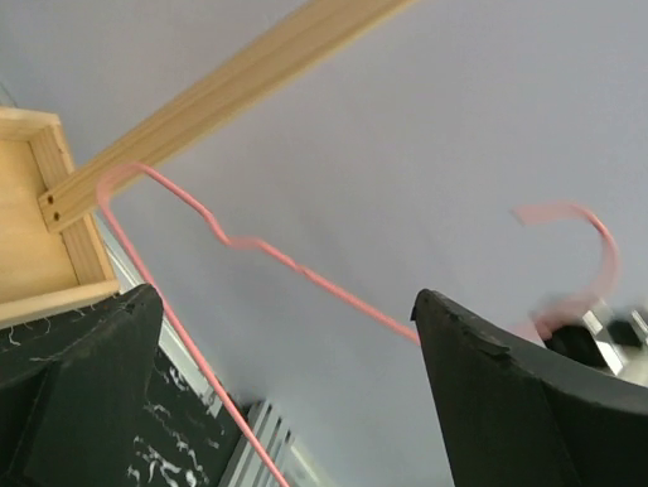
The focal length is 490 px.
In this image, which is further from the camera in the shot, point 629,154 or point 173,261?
point 173,261

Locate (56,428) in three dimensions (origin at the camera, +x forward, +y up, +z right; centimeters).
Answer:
(7.8, -3.0, -4.4)

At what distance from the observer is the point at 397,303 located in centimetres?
67.9

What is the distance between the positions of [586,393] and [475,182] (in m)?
0.532

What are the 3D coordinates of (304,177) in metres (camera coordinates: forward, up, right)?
(0.622, 0.084, -0.025)

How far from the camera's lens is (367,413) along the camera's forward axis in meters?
0.788

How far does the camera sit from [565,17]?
19.10 inches

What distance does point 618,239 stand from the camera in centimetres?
57.3

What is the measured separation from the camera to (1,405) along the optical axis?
0.207 ft

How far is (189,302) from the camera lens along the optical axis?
0.761m

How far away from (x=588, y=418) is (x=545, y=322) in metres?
0.286

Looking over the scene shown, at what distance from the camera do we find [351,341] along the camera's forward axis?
72.8 centimetres

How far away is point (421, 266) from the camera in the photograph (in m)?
0.645

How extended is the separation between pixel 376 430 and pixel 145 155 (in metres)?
0.562

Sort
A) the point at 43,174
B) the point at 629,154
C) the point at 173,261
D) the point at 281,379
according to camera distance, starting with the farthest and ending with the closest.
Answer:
the point at 281,379 → the point at 173,261 → the point at 43,174 → the point at 629,154

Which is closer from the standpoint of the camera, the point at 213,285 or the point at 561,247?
the point at 561,247

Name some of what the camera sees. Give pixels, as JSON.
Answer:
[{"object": "hanger", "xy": [270, 252]}]
